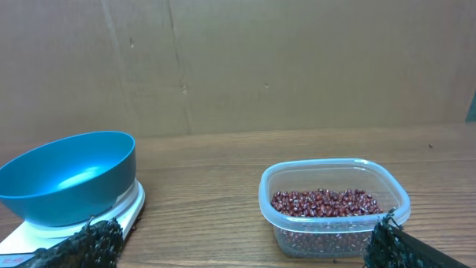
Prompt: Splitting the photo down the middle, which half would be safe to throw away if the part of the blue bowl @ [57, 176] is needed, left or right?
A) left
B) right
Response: B

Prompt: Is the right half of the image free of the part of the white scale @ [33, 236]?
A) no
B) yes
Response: B

